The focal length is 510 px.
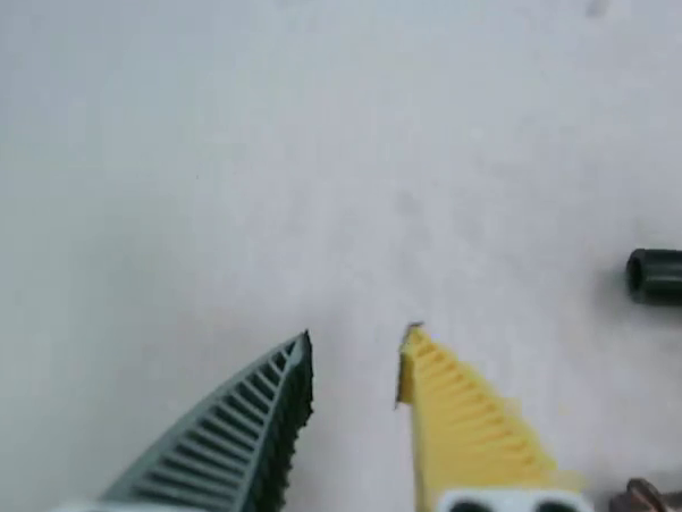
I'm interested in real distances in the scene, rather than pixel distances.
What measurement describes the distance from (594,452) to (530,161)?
103 mm

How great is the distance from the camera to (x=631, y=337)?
0.531ft

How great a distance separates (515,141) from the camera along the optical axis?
0.651 ft

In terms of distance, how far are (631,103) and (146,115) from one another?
200 millimetres

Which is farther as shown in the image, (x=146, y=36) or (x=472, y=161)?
(x=146, y=36)

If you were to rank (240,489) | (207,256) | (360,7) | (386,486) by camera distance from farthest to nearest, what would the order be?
1. (360,7)
2. (207,256)
3. (386,486)
4. (240,489)

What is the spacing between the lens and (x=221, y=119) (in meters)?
0.22

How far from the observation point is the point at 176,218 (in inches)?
7.90

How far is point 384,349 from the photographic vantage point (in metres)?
0.17

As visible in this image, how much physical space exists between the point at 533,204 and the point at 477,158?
1.11 inches

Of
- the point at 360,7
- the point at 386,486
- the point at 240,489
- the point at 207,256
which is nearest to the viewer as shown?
the point at 240,489

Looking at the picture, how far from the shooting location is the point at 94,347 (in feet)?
0.59

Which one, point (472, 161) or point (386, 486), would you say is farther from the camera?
point (472, 161)

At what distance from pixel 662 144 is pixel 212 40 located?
0.20 metres

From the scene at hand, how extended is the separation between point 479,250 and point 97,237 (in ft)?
0.48

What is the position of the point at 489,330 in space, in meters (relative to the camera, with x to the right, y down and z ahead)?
(0.049, 0.024, 0.168)

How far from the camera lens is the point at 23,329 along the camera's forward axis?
187 mm

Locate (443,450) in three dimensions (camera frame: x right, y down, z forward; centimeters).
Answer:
(1.8, 3.4, 9.1)

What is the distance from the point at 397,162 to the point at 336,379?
0.09m

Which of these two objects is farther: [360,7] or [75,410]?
[360,7]

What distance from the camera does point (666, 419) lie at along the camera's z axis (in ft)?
0.49

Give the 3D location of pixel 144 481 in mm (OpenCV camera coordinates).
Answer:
(-30, 34, 79)

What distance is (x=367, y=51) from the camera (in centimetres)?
22.7
